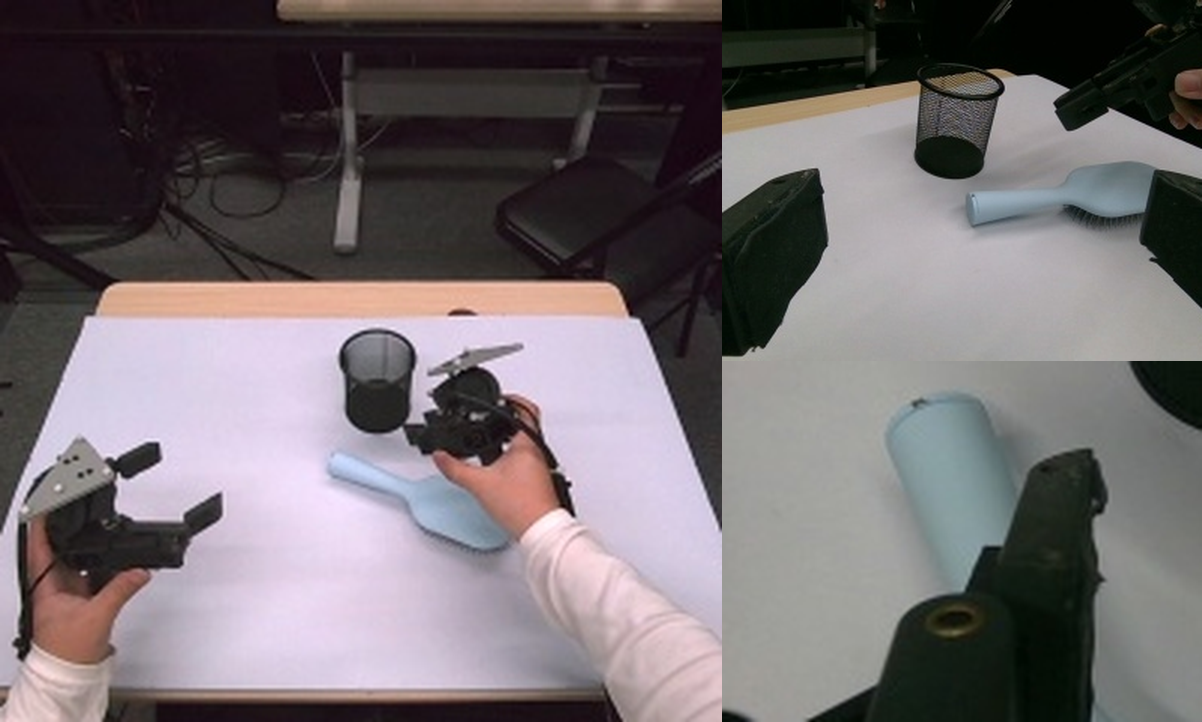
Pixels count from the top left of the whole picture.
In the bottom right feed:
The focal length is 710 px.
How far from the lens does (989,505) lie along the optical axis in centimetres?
19.4

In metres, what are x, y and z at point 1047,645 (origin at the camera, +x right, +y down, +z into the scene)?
(0.009, 0.011, 0.075)

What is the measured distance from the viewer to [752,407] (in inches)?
10.24

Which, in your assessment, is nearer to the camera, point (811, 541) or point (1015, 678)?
point (1015, 678)

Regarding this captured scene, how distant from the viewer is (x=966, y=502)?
195 millimetres

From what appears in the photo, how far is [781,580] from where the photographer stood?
0.233 meters

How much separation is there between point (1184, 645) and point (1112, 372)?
0.301ft

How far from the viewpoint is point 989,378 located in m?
0.237

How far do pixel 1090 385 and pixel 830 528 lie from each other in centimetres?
9.3

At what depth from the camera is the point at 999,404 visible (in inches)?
9.14

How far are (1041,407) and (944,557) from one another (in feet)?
0.205

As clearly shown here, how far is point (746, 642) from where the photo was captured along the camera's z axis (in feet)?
0.751

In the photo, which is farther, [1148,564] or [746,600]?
[746,600]

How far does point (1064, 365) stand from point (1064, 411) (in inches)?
0.69

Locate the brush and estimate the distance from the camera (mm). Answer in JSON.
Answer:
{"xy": [969, 479], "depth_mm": 196}

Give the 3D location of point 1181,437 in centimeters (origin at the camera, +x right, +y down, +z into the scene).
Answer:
(6.7, -3.2, 20.9)

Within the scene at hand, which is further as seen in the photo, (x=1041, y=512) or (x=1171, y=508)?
(x=1171, y=508)

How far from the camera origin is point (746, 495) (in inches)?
9.74
